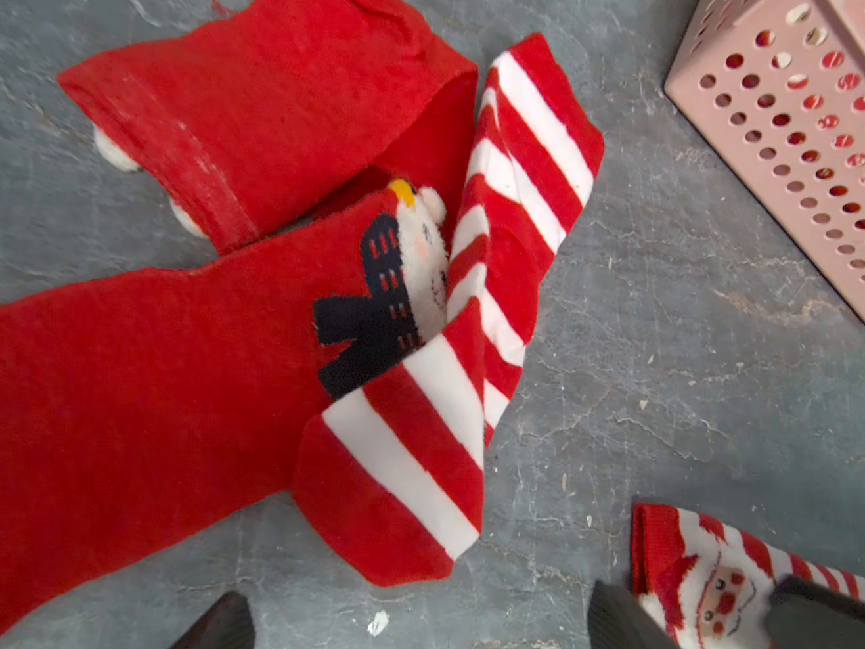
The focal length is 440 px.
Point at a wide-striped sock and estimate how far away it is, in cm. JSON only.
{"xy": [387, 479], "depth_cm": 14.8}
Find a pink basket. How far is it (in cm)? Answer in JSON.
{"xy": [842, 145], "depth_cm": 24.9}
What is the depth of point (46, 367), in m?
0.127
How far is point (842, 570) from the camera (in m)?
0.278
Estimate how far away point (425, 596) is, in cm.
17.0
